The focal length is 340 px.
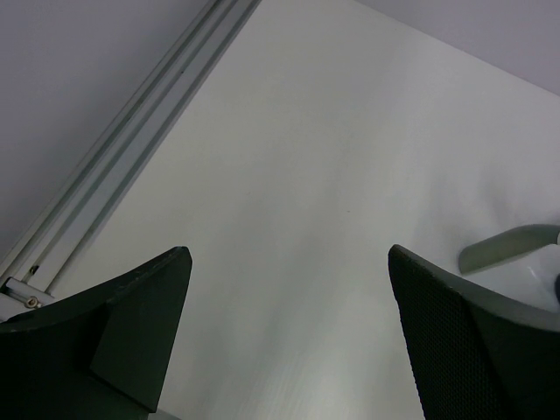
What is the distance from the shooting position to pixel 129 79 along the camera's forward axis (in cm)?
50.8

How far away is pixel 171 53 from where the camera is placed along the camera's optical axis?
1.773 ft

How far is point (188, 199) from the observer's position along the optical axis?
1.425 feet

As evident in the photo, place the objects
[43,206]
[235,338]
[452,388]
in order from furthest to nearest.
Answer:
[43,206] → [235,338] → [452,388]

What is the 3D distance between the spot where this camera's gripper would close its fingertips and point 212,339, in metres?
0.275

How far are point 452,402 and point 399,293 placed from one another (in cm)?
4.8

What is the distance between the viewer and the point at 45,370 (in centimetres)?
6.3

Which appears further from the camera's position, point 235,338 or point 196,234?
point 196,234

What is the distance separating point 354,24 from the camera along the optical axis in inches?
23.61

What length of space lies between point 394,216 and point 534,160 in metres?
0.282

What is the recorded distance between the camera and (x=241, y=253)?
42.0 centimetres

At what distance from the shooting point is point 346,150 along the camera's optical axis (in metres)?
0.499

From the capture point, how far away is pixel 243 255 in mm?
420

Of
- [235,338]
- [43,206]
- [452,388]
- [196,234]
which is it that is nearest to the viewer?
[452,388]

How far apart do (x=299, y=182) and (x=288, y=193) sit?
24mm

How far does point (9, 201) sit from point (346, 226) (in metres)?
0.413

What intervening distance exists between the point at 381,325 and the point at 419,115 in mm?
337

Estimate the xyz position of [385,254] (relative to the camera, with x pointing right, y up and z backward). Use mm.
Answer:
(133, -58, -450)

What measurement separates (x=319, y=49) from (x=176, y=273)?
0.530m

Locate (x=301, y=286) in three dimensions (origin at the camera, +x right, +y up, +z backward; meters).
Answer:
(0.021, -0.093, -0.417)

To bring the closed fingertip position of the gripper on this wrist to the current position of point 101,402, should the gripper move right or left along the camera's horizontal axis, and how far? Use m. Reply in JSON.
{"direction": "left", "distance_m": 0.045}

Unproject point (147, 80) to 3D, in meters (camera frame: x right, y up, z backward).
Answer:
(-0.212, 0.202, -0.525)

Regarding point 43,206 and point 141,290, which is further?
point 43,206

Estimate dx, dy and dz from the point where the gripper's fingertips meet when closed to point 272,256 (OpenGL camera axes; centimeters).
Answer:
(-1.6, -3.8, -27.6)

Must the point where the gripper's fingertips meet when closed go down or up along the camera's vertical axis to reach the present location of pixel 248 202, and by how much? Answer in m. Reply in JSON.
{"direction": "up", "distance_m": 0.029}

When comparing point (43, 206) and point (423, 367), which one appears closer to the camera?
point (423, 367)

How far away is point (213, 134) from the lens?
1.556 feet
